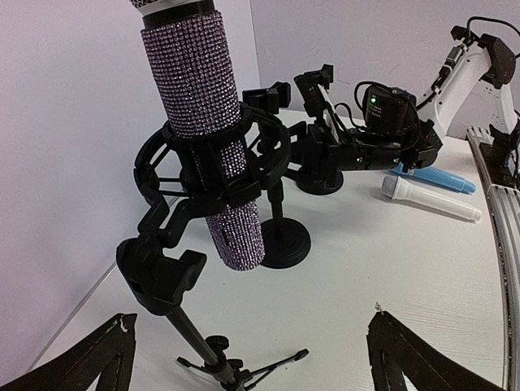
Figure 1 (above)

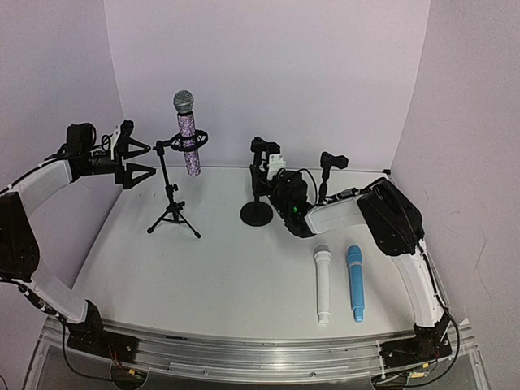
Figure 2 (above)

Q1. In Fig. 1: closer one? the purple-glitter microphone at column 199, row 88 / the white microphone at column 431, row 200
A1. The purple-glitter microphone.

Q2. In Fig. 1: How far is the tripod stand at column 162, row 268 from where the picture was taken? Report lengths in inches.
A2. 4.1 inches.

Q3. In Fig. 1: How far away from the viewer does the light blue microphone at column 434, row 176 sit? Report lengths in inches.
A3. 21.4 inches.

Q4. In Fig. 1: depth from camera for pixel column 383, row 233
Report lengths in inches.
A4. 18.7 inches.

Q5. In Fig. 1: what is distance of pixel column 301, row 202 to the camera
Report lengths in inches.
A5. 22.6 inches.

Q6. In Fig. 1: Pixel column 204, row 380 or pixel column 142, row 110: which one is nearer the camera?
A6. Pixel column 204, row 380.

